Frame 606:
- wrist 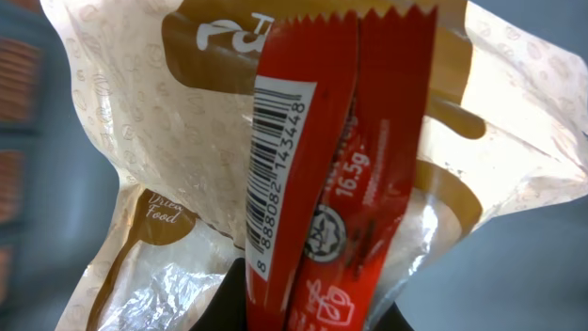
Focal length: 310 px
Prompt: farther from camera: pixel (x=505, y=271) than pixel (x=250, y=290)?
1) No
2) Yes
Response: 2) Yes

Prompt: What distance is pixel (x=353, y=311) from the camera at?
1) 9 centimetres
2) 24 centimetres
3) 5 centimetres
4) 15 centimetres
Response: 3) 5 centimetres

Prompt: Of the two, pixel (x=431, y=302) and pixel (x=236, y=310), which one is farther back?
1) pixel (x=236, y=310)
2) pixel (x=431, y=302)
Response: 2) pixel (x=431, y=302)

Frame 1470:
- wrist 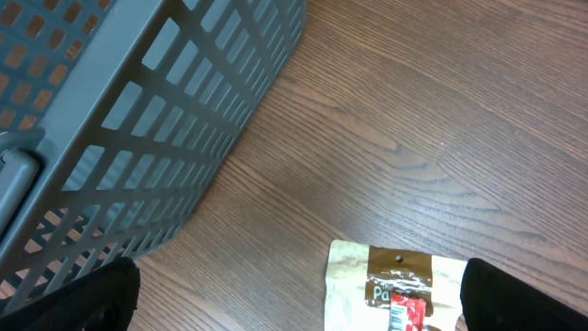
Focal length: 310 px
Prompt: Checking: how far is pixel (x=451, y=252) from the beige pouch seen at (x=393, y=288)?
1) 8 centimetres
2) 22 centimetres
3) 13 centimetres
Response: 1) 8 centimetres

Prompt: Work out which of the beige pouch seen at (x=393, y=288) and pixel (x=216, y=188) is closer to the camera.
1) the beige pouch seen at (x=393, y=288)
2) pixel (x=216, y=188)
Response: 1) the beige pouch seen at (x=393, y=288)

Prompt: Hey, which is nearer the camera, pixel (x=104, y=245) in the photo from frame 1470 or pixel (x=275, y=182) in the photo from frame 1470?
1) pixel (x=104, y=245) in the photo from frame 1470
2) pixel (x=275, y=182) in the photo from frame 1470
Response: 1) pixel (x=104, y=245) in the photo from frame 1470

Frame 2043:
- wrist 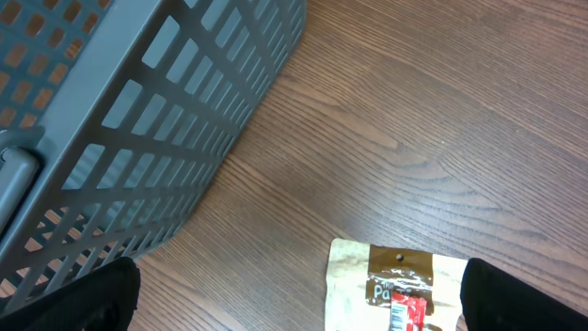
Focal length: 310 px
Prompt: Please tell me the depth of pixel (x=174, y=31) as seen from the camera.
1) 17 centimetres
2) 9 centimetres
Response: 1) 17 centimetres

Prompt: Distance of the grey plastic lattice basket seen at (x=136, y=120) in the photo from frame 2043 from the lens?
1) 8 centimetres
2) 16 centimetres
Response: 2) 16 centimetres

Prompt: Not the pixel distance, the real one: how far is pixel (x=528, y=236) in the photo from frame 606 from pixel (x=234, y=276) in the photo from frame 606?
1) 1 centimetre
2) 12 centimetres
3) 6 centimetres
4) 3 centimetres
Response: 2) 12 centimetres

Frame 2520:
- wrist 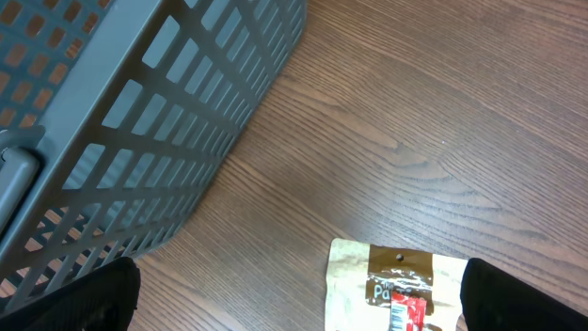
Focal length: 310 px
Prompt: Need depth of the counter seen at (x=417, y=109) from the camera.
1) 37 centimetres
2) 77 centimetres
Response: 1) 37 centimetres

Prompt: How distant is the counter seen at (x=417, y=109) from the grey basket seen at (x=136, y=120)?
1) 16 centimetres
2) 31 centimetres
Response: 2) 31 centimetres

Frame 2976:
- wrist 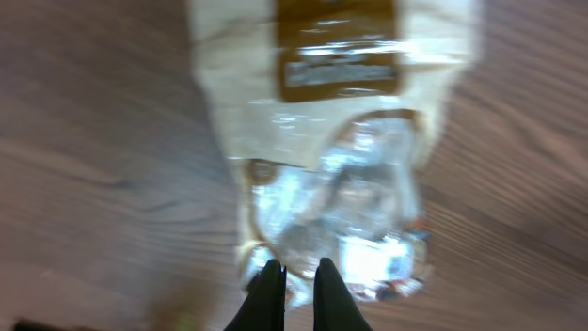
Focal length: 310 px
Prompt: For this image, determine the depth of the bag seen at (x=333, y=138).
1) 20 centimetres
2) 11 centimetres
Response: 1) 20 centimetres

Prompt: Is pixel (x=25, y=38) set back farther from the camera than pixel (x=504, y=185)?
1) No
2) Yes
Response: 1) No

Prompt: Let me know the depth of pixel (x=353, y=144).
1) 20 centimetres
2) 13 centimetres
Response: 1) 20 centimetres

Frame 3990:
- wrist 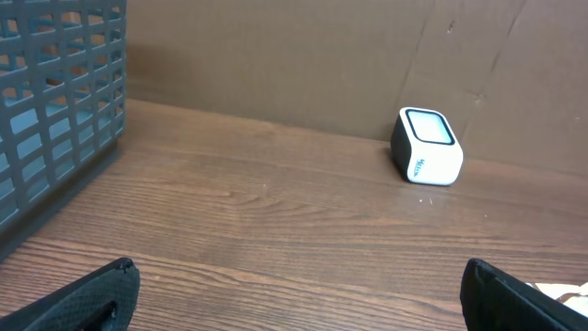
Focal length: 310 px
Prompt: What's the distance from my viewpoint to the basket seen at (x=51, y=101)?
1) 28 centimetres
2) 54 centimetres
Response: 1) 28 centimetres

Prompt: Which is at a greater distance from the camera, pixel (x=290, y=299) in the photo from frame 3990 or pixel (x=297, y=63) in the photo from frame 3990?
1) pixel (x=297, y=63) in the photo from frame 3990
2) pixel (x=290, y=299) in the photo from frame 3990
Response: 1) pixel (x=297, y=63) in the photo from frame 3990

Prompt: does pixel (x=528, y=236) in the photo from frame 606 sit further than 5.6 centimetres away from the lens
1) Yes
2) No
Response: 1) Yes

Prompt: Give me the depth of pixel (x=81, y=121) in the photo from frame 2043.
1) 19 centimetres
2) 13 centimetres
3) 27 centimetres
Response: 2) 13 centimetres

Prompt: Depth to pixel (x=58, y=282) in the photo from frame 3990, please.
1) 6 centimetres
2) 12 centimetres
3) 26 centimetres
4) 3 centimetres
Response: 3) 26 centimetres

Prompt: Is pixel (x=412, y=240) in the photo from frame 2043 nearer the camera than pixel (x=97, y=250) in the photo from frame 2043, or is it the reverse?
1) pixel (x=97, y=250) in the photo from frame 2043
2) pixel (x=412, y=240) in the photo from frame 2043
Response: 1) pixel (x=97, y=250) in the photo from frame 2043

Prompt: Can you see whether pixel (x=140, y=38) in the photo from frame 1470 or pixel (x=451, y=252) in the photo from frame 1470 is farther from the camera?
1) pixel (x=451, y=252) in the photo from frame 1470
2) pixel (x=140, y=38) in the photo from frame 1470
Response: 1) pixel (x=451, y=252) in the photo from frame 1470

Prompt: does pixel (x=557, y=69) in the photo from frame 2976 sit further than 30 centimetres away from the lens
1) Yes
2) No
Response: 2) No

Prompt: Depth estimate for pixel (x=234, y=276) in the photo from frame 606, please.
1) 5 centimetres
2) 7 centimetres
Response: 2) 7 centimetres

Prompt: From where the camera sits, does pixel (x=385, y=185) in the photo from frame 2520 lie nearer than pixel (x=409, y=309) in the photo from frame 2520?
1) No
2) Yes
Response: 1) No

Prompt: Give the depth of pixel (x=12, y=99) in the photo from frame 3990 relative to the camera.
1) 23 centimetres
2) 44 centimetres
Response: 1) 23 centimetres

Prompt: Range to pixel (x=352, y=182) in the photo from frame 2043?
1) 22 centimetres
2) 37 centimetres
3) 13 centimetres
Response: 2) 37 centimetres

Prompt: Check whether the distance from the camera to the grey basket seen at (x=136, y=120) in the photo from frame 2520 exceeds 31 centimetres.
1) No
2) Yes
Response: 1) No

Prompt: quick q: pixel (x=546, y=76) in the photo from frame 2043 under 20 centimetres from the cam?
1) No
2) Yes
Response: 1) No

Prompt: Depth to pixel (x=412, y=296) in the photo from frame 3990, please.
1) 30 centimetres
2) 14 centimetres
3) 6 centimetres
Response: 1) 30 centimetres

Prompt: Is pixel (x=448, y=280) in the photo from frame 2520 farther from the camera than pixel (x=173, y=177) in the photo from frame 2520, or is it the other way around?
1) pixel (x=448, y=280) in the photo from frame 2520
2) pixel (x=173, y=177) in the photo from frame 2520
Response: 2) pixel (x=173, y=177) in the photo from frame 2520

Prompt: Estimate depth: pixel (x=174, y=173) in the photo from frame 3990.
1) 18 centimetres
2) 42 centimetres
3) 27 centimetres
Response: 2) 42 centimetres

